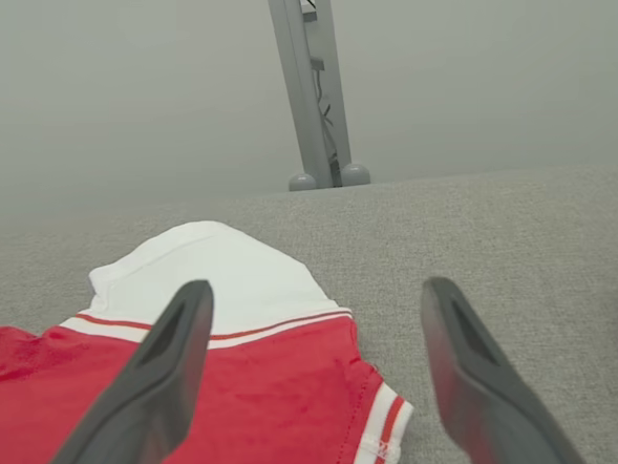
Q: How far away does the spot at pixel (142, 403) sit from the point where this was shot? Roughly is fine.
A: Roughly 8 centimetres.
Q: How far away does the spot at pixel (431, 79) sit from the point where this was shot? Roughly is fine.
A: Roughly 64 centimetres.
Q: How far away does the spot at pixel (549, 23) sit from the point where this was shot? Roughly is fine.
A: Roughly 59 centimetres.
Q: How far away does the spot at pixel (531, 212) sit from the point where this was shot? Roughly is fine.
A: Roughly 32 centimetres.
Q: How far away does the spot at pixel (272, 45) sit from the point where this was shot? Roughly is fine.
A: Roughly 63 centimetres.
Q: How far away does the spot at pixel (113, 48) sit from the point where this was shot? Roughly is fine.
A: Roughly 65 centimetres.
